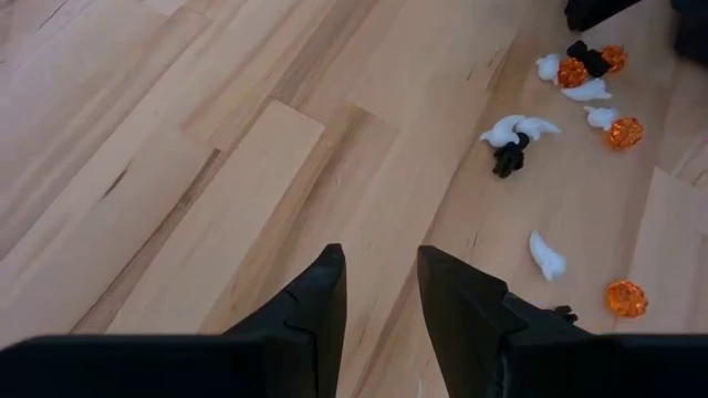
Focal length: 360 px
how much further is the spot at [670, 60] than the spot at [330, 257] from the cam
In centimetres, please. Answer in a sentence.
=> Behind the spot at [330, 257], at a greater camera distance, sits the spot at [670, 60], by 21.4 cm.
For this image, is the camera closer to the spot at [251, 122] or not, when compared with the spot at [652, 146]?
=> Yes
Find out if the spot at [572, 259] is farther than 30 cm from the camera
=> No
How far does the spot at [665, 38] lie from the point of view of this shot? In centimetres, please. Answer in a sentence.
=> Relative to the camera, the spot at [665, 38] sits at a depth of 31.5 cm.
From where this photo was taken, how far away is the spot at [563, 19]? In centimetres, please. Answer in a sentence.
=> Measured from the camera, the spot at [563, 19] is 30.5 cm away.
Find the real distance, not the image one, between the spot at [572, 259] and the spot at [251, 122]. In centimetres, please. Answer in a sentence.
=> The straight-line distance between the spot at [572, 259] and the spot at [251, 122] is 23.6 cm.
